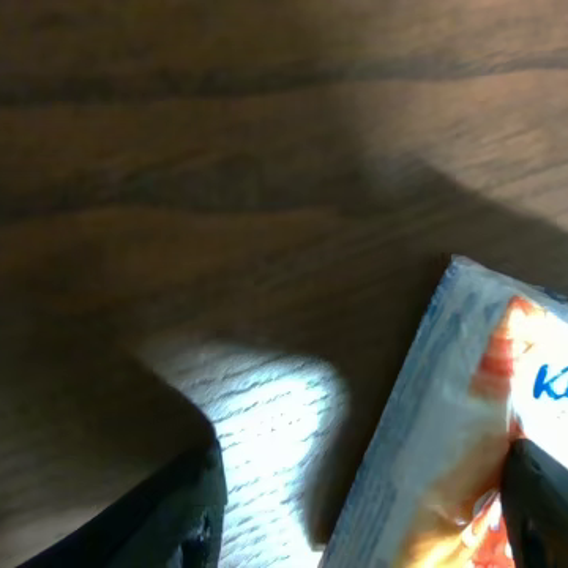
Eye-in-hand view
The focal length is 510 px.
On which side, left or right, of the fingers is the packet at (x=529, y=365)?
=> That's right.
